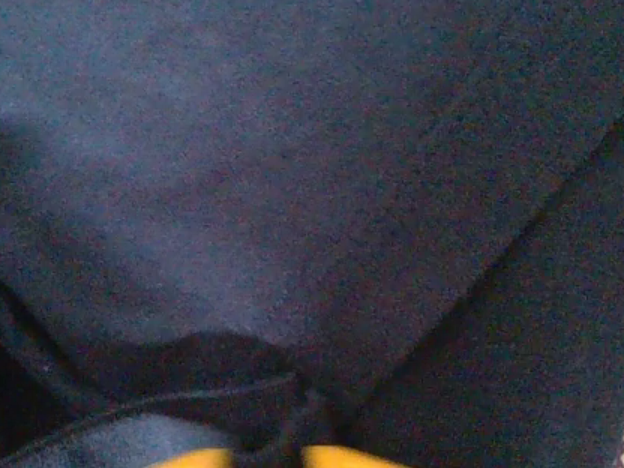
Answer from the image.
<question>What's the camera's distance to the point at 233,83? [metres]</question>
<answer>roughly 0.10 metres</answer>
<question>What's the camera's distance to the point at 368,318? [metres]</question>
<answer>roughly 0.10 metres</answer>
<question>What's the camera's distance to the point at 464,191? [metres]</question>
<answer>roughly 0.09 metres</answer>
<question>What's the camera's distance to the point at 372,224? [metres]</question>
<answer>roughly 0.10 metres</answer>
<question>What's the camera's distance to the point at 218,437? [metres]</question>
<answer>roughly 0.10 metres</answer>
<question>What's the camera's distance to the point at 276,390? [metres]</question>
<answer>roughly 0.10 metres</answer>
<question>What's the camera's distance to the point at 102,0? [metres]</question>
<answer>roughly 0.11 metres</answer>
